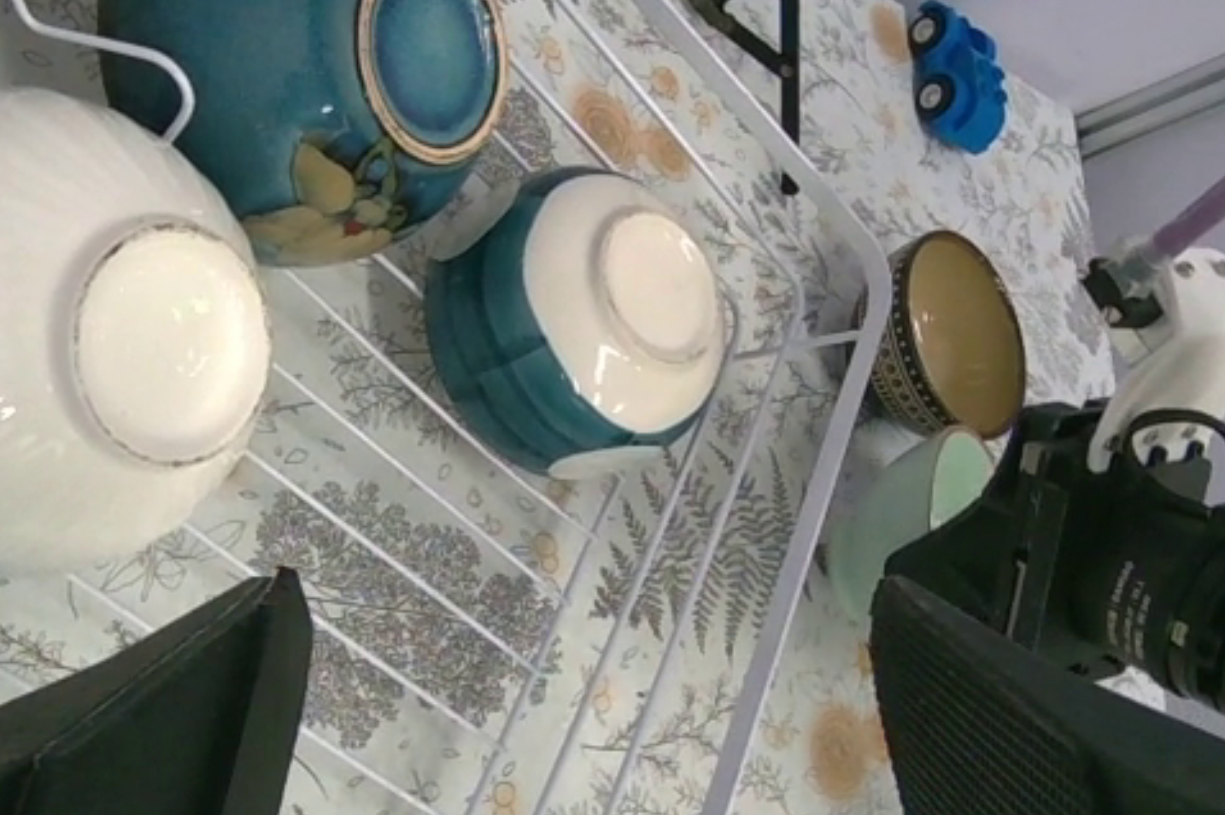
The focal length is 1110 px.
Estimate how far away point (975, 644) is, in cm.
11.2
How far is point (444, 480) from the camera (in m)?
0.414
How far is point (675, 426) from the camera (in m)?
0.392
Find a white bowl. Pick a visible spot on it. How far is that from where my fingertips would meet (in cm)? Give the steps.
Where the fingertips would meet: at (581, 589), depth ≈ 14.9 cm
White bowl: at (3, 334), depth ≈ 21.8 cm
Ahead = object depth − fingertip depth = 21.8 − 14.9 = 6.9 cm
Right of the fingertips ≈ -11.6 cm
Down from the fingertips ≈ -4.2 cm
Distance = √(ahead² + right² + down²) = √(6.9² + (-11.6)² + (-4.2)²) = 14.1 cm
